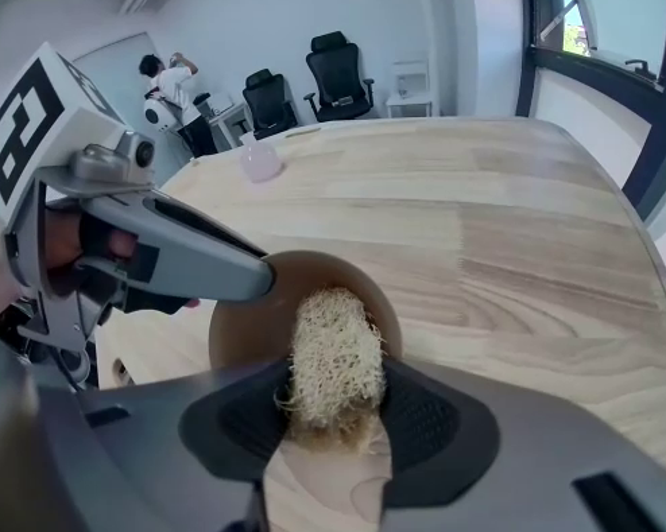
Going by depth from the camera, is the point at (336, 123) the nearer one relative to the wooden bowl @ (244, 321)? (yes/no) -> no
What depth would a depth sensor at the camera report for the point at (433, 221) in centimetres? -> 20.9cm
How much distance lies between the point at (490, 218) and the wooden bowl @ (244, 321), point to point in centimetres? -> 25.6cm
